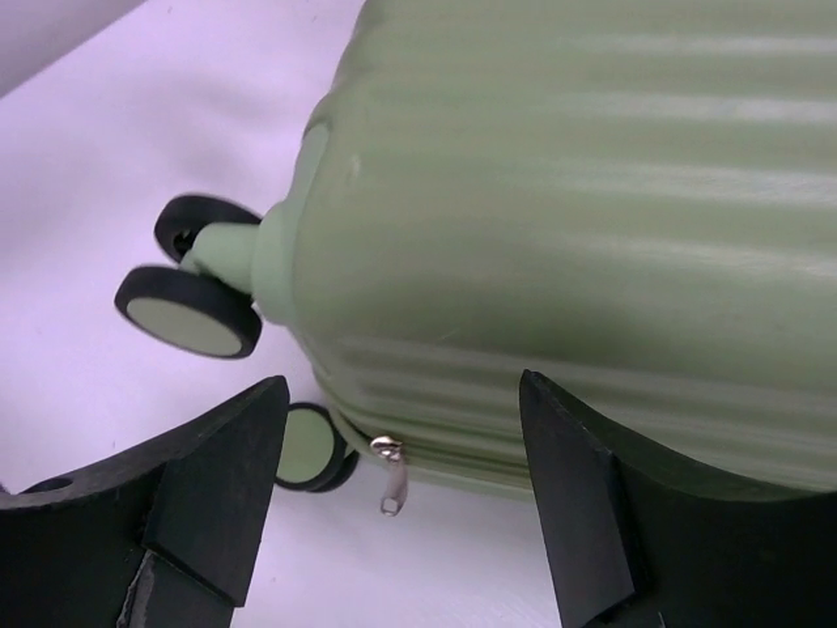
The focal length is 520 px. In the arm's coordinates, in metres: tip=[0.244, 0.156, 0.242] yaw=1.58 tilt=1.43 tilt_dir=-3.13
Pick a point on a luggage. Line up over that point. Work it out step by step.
Luggage: pixel (580, 192)
Going straight down, the gripper lands at: (440, 526)
Error right in the image ≈ 0.051 m
Error up in the image ≈ 0.041 m
Image right, in the arm's axes = (cos(yaw), sin(yaw)) = (cos(1.58), sin(1.58)) = (-0.009, 1.000)
Image up, in the arm's axes = (-sin(yaw), cos(yaw)) = (-1.000, -0.009)
Move = error right × image right + error up × image up = 0.051 × (-0.009, 1.000) + 0.041 × (-1.000, -0.009) = (-0.041, 0.051) m
Goal = tip + move = (0.244, 0.156) + (-0.041, 0.051) = (0.203, 0.207) m
Length of the move = √((-0.041)² + 0.051²) = 0.065 m
Lined up before the move (within 0.02 m)? 0.065 ≥ 0.02, so no
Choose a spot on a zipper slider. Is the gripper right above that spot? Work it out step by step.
Zipper slider: pixel (385, 448)
Going straight down, the gripper lands at: (440, 526)
Error right in the image ≈ -0.018 m
Error up in the image ≈ 0.011 m
Image right, in the arm's axes = (cos(yaw), sin(yaw)) = (cos(1.58), sin(1.58)) = (-0.009, 1.000)
Image up, in the arm's axes = (-sin(yaw), cos(yaw)) = (-1.000, -0.009)
Move = error right × image right + error up × image up = -0.018 × (-0.009, 1.000) + 0.011 × (-1.000, -0.009) = (-0.011, -0.018) m
Goal = tip + move = (0.244, 0.156) + (-0.011, -0.018) = (0.233, 0.138) m
Length of the move = √((-0.011)² + (-0.018)²) = 0.021 m
Lined up (within 0.02 m)? 0.021 ≥ 0.02, so no
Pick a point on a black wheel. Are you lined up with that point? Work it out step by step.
Black wheel: pixel (187, 212)
Going straight down, the gripper lands at: (440, 526)
Error right in the image ≈ -0.087 m
Error up in the image ≈ 0.081 m
Image right, in the arm's axes = (cos(yaw), sin(yaw)) = (cos(1.58), sin(1.58)) = (-0.009, 1.000)
Image up, in the arm's axes = (-sin(yaw), cos(yaw)) = (-1.000, -0.009)
Move = error right × image right + error up × image up = -0.087 × (-0.009, 1.000) + 0.081 × (-1.000, -0.009) = (-0.080, -0.088) m
Goal = tip + move = (0.244, 0.156) + (-0.080, -0.088) = (0.164, 0.068) m
Length of the move = √((-0.080)² + (-0.088)²) = 0.119 m
Lined up (within 0.02 m)? 0.119 ≥ 0.02, so no
